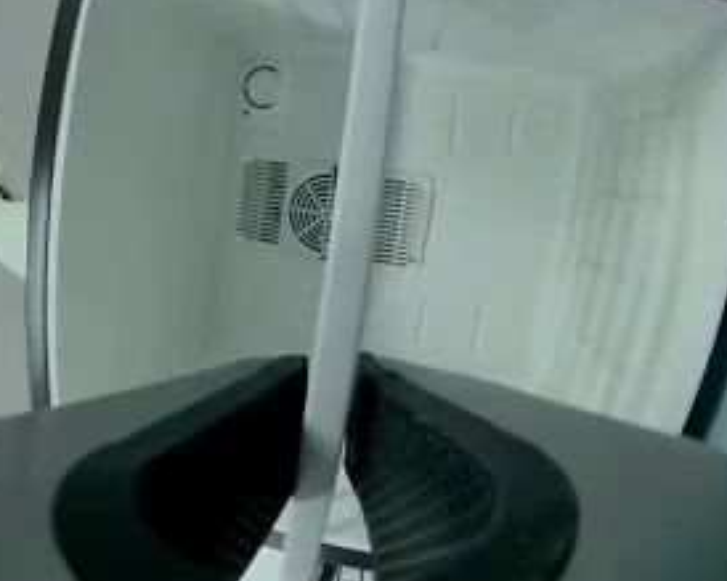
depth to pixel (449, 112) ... 36.4 centimetres.
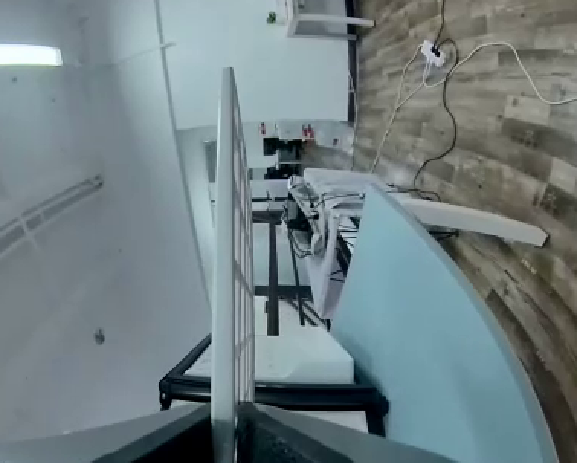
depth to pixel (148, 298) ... 339.6 centimetres.
